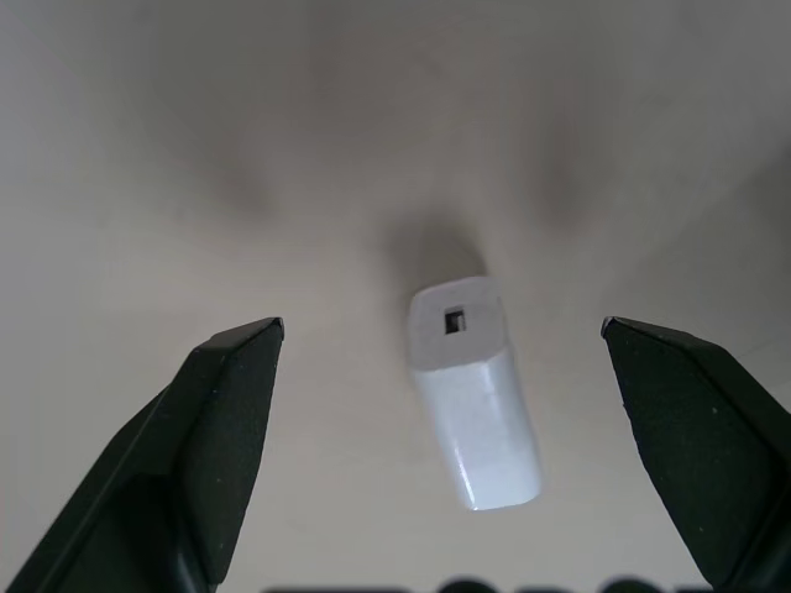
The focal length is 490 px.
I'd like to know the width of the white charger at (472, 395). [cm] 2.0 centimetres
